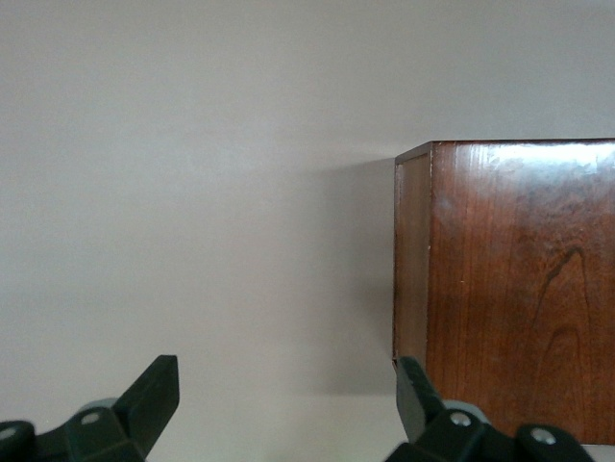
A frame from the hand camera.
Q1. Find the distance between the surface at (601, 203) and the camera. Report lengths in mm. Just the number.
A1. 390

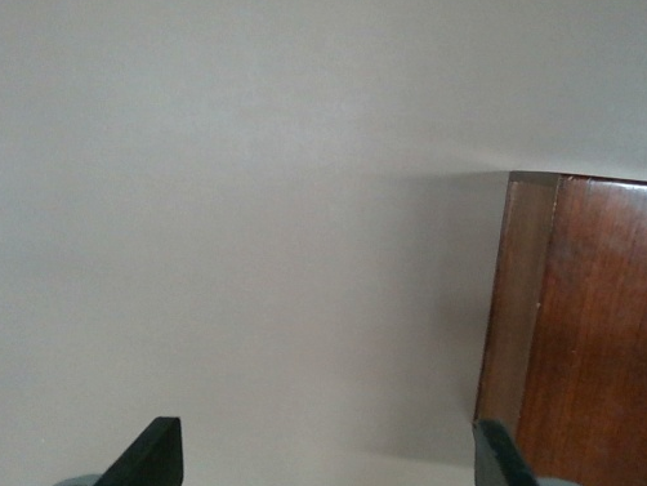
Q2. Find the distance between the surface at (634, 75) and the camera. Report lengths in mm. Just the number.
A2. 566

